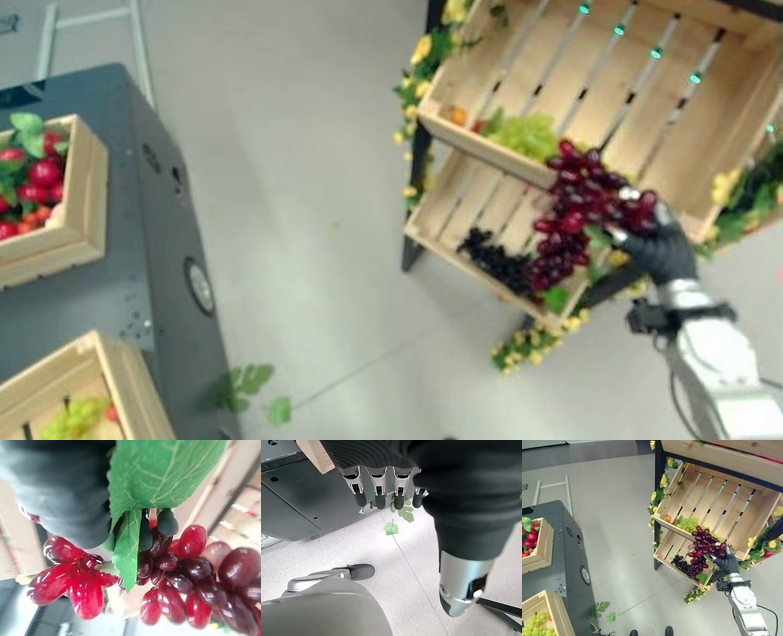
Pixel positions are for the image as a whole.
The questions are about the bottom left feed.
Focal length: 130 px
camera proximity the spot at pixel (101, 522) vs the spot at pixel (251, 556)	the spot at pixel (101, 522)
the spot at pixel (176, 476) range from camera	63mm
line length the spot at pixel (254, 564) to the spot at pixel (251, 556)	6mm
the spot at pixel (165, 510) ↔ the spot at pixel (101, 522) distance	68mm
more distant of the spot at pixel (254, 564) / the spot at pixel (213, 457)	the spot at pixel (254, 564)
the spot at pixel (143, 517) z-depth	108mm
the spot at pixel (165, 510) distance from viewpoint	110mm
